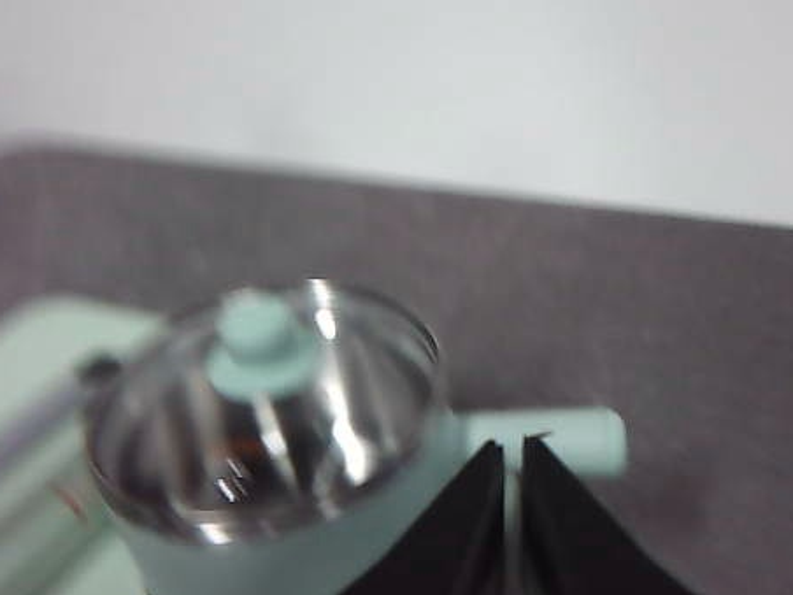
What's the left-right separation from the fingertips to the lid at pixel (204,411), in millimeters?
150 millimeters left.
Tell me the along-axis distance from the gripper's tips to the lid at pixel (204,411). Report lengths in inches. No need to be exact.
9 inches.
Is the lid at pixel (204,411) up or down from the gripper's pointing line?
Down.
